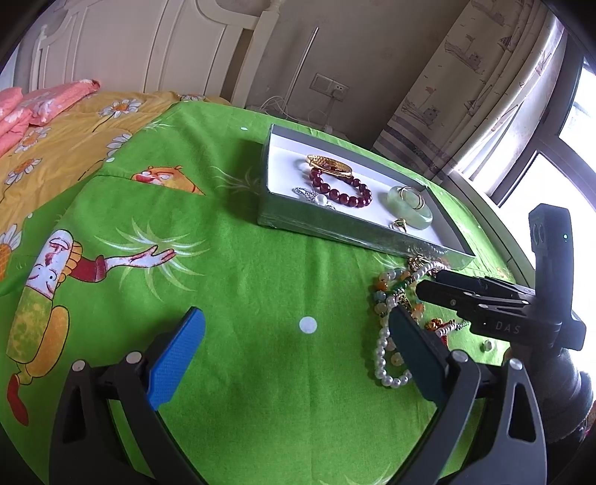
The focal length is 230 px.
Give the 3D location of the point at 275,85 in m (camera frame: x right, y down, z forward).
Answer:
(-0.099, -0.726, 0.860)

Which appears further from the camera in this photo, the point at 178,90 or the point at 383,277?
the point at 178,90

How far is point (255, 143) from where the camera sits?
285mm

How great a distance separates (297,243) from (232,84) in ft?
3.25

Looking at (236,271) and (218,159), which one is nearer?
(236,271)

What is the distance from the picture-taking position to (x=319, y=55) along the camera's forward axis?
765 millimetres

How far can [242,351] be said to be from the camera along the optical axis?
4.52 inches

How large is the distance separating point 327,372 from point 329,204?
0.17 meters

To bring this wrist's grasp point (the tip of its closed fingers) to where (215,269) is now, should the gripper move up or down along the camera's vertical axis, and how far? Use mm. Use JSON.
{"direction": "up", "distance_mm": 19}

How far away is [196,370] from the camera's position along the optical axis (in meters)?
0.10

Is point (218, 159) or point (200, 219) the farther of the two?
point (218, 159)

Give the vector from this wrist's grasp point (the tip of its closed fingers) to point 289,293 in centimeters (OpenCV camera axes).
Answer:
(-0.5, -0.3, 2.1)

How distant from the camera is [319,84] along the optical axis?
87.6 cm

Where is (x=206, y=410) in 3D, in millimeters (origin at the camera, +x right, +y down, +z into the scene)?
(-45, 81, 85)

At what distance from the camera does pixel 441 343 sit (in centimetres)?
7.4

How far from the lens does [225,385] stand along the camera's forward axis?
0.323ft

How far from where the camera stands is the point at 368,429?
0.10 m

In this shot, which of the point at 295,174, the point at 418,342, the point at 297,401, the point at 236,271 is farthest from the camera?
the point at 295,174

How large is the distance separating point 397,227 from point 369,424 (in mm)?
221

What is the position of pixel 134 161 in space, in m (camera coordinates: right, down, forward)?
(-0.165, -0.085, 0.179)

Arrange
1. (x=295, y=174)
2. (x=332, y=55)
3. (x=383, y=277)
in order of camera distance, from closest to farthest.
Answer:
(x=383, y=277) → (x=295, y=174) → (x=332, y=55)

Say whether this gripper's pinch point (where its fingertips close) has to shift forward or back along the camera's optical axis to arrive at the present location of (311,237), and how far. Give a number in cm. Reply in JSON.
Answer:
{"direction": "forward", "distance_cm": 6.6}

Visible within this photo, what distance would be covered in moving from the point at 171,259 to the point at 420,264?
23.3cm

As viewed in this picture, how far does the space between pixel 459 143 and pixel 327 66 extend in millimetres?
665

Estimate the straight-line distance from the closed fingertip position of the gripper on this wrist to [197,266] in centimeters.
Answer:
6.8

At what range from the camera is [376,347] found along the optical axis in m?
0.14

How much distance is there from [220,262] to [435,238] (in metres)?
0.30
